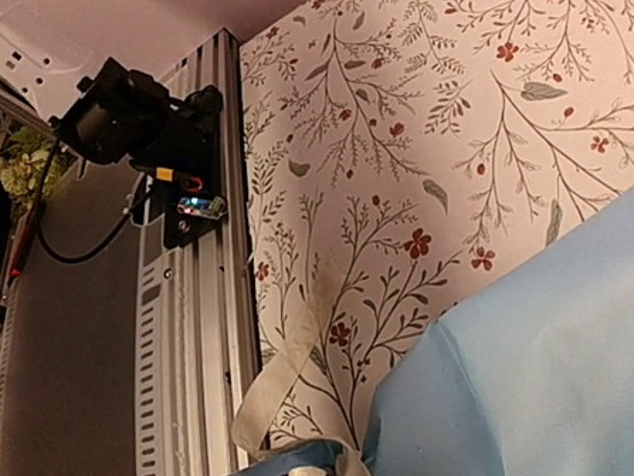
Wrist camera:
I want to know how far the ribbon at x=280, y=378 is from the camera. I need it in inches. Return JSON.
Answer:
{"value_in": 12.5}
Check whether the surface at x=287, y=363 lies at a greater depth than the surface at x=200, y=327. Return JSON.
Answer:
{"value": false}
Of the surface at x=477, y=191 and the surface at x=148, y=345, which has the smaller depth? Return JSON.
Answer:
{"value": "surface at x=477, y=191"}
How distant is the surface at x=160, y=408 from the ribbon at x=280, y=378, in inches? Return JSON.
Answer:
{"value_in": 5.1}
